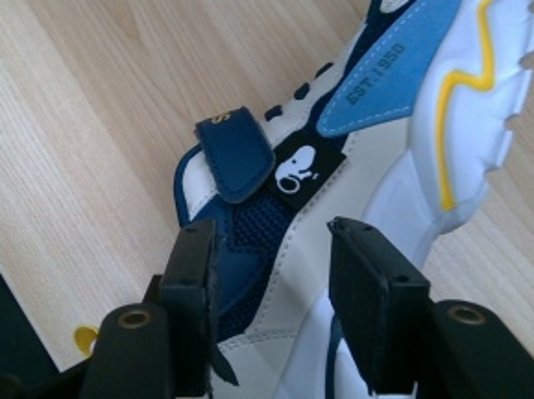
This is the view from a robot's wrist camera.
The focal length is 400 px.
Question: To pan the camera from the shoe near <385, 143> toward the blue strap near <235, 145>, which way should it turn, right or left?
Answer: left

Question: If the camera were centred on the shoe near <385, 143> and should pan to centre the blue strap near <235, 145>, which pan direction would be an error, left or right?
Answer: right

